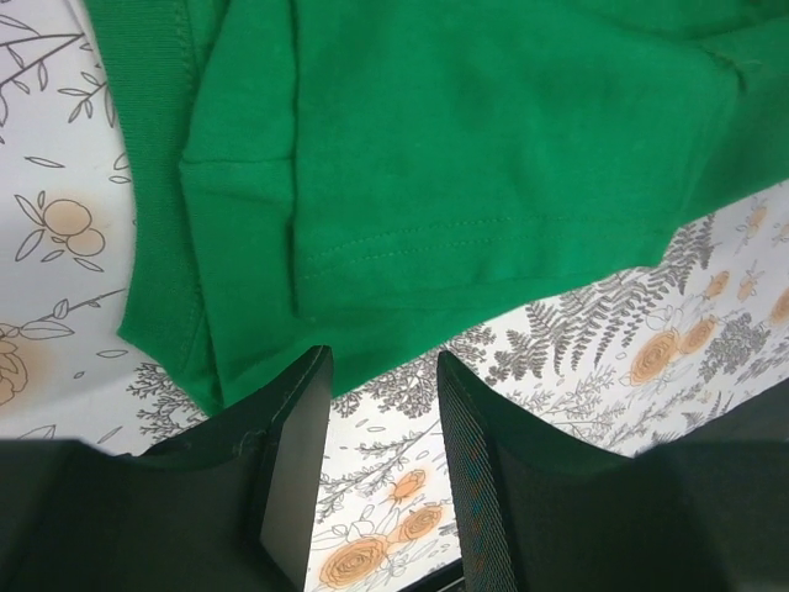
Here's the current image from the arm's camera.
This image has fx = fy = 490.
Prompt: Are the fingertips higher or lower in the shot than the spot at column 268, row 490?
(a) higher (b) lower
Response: (a)

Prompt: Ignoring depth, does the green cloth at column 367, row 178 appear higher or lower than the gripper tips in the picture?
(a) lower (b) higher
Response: (b)

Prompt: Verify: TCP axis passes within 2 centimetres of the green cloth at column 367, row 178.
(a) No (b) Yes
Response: (a)

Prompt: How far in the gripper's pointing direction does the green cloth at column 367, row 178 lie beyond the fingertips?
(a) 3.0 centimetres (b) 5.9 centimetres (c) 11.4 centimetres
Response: (a)

